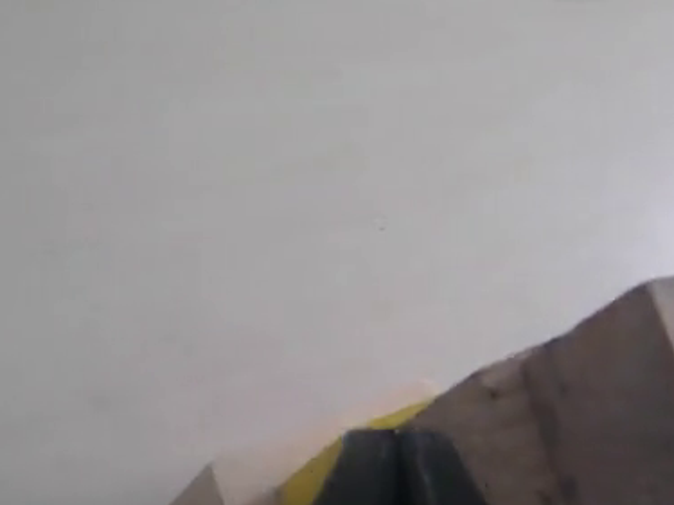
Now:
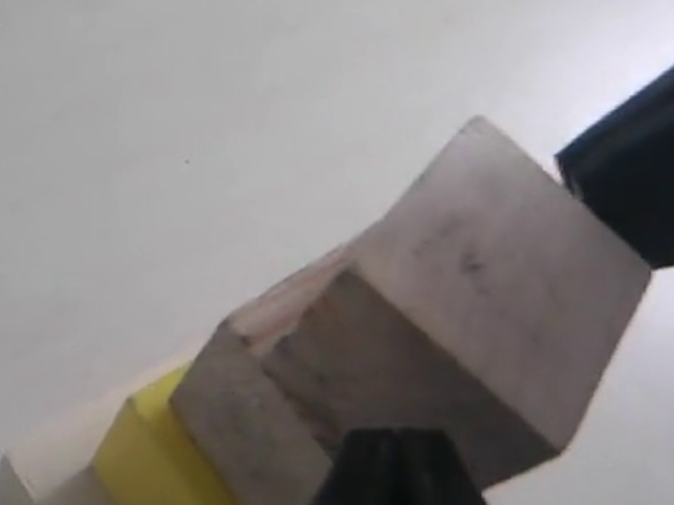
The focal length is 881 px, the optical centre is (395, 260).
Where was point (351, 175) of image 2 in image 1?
[521, 265]
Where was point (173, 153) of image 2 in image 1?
[364, 220]
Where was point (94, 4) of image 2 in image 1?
[317, 78]
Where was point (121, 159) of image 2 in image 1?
[319, 217]
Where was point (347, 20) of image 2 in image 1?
[536, 121]
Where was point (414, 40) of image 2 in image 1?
[596, 148]
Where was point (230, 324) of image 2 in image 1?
[473, 377]
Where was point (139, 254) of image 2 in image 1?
[322, 306]
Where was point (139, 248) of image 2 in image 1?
[323, 301]
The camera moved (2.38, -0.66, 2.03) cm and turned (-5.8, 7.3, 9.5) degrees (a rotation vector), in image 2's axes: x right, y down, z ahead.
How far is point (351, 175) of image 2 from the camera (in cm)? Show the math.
In image 1: (521, 265)
Lens distortion: small
Corrected for the turn = (521, 265) rotated by (5.8, -7.3, -9.5) degrees = (400, 165)
Disparity in x = 400 − 351 = 49 px
Pixels from centre = 400 − 395 = 5 px
Depth = (focal length × move right − pixels from centre × move ahead) ÷ disparity = (881 × 2.38 − 5 × 2.03) ÷ 49 = (2096.78 − 10.15) ÷ 49 = 2086.63 ÷ 49 = 42.6 cm
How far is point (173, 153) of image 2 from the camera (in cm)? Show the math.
In image 1: (364, 220)
Lens distortion: small
Corrected for the turn = (364, 220) rotated by (5.8, -7.3, -9.5) degrees = (236, 144)
Disparity in x = 236 − 173 = 63 px
Pixels from centre = 236 − 395 = -159 px
Depth = (focal length × move right − pixels from centre × move ahead) ÷ disparity = (881 × 2.38 − (-159) × 2.03) ÷ 63 = (2096.78 − (-322.77)) ÷ 63 = 2419.55 ÷ 63 = 38.4 cm
